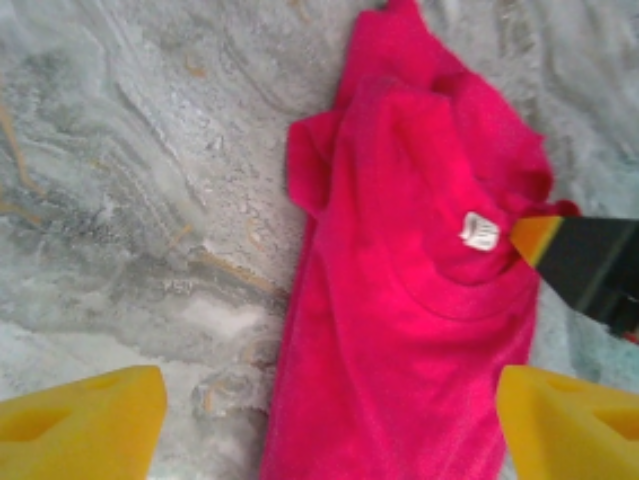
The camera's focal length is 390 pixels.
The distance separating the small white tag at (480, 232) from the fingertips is 0.168 meters.
